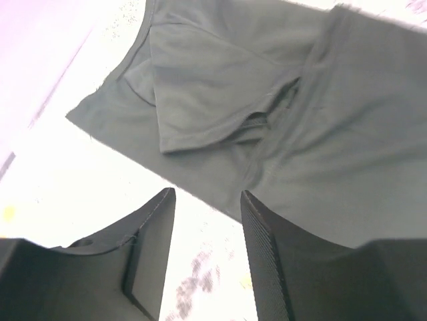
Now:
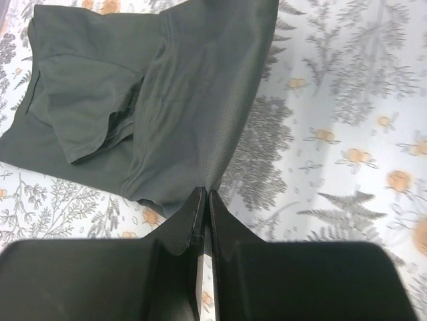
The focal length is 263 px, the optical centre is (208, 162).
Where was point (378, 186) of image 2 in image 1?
out of view
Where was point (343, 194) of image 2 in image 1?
out of view
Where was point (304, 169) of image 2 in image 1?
out of view
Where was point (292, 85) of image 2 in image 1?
out of view
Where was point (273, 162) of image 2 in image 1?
out of view
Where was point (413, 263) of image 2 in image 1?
out of view
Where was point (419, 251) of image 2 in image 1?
out of view
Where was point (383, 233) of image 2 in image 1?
out of view
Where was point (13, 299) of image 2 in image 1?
on the gripper
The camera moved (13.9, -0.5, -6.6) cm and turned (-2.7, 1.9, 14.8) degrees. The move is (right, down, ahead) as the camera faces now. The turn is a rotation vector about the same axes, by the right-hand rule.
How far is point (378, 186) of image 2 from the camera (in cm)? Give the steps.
Same point in image 1: out of view, so can't triangulate
Estimated depth ≈ 24.3 cm
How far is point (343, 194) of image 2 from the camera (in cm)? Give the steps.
Same point in image 1: out of view, so can't triangulate
Estimated depth ≈ 25.0 cm
